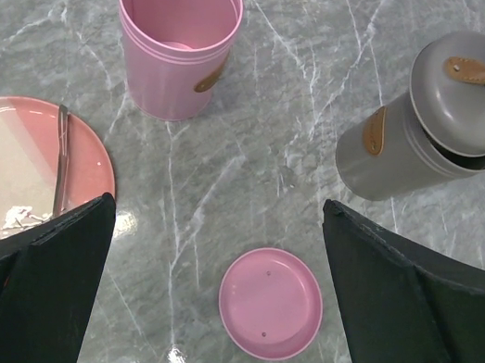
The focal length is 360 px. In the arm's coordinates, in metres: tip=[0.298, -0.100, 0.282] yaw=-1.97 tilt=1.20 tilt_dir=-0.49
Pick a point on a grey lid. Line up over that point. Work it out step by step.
Grey lid: pixel (473, 122)
Where the gripper would land: (173, 249)
Offset right in the image ≈ 0.219 m
Offset up in the image ≈ 0.091 m
Image right, in the arm's axes = (cos(yaw), sin(yaw)) = (cos(-1.97), sin(-1.97)) = (-0.389, -0.921)
Image up, in the arm's axes = (-sin(yaw), cos(yaw)) = (0.921, -0.389)
Move = offset right · image right + offset up · image up = 0.219 · (-0.389, -0.921) + 0.091 · (0.921, -0.389) = (-0.001, -0.237) m
Target = tip + move = (0.298, -0.100) + (-0.001, -0.237) = (0.297, -0.337) m
Distance to move = √((-0.001)² + (-0.237)²) = 0.237 m
Lined up before the move (within 0.02 m)? 0.237 ≥ 0.02, so no
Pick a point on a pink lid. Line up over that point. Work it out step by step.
Pink lid: pixel (269, 292)
Where the gripper would land: (173, 249)
Offset right in the image ≈ 0.107 m
Offset up in the image ≈ -0.045 m
Image right, in the arm's axes = (cos(yaw), sin(yaw)) = (cos(-1.97), sin(-1.97)) = (-0.389, -0.921)
Image up, in the arm's axes = (-sin(yaw), cos(yaw)) = (0.921, -0.389)
Move = offset right · image right + offset up · image up = 0.107 · (-0.389, -0.921) + (-0.045) · (0.921, -0.389) = (-0.083, -0.081) m
Target = tip + move = (0.298, -0.100) + (-0.083, -0.081) = (0.215, -0.181) m
Distance to move = √((-0.083)² + (-0.081)²) = 0.116 m
Lined up before the move (within 0.02 m)? 0.116 ≥ 0.02, so no
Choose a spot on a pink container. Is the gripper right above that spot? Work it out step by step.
Pink container: pixel (181, 9)
Where the gripper would land: (173, 249)
Offset right in the image ≈ -0.013 m (measured in the arm's xy plane; from this camera angle, the point appears right of the landing spot)
Offset up in the image ≈ 0.240 m
Image right, in the arm's axes = (cos(yaw), sin(yaw)) = (cos(-1.97), sin(-1.97)) = (-0.389, -0.921)
Image up, in the arm's axes = (-sin(yaw), cos(yaw)) = (0.921, -0.389)
Move = offset right · image right + offset up · image up = -0.013 · (-0.389, -0.921) + 0.240 · (0.921, -0.389) = (0.226, -0.081) m
Target = tip + move = (0.298, -0.100) + (0.226, -0.081) = (0.524, -0.181) m
Distance to move = √(0.226² + (-0.081)²) = 0.240 m
Lined up (within 0.02 m)? 0.240 ≥ 0.02, so no
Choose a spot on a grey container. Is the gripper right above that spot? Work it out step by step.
Grey container: pixel (449, 130)
Where the gripper would land: (173, 249)
Offset right in the image ≈ 0.204 m
Offset up in the image ≈ 0.087 m
Image right, in the arm's axes = (cos(yaw), sin(yaw)) = (cos(-1.97), sin(-1.97)) = (-0.389, -0.921)
Image up, in the arm's axes = (-sin(yaw), cos(yaw)) = (0.921, -0.389)
Move = offset right · image right + offset up · image up = 0.204 · (-0.389, -0.921) + 0.087 · (0.921, -0.389) = (0.001, -0.222) m
Target = tip + move = (0.298, -0.100) + (0.001, -0.222) = (0.299, -0.322) m
Distance to move = √(0.001² + (-0.222)²) = 0.222 m
Lined up (within 0.02 m)? 0.222 ≥ 0.02, so no
